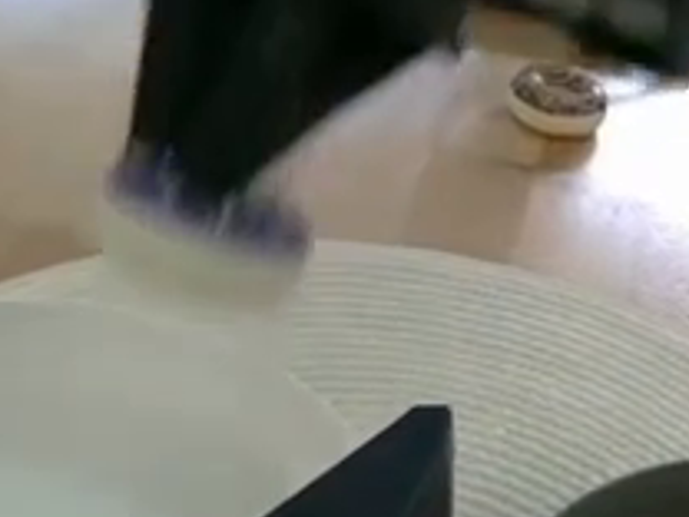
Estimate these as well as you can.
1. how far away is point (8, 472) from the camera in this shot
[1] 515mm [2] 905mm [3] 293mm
[3]
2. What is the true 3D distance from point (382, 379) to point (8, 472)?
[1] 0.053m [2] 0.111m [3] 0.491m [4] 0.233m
[2]
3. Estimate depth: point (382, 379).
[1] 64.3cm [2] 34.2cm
[2]
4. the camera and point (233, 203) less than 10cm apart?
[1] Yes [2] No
[2]
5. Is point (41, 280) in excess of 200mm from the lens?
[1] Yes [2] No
[1]
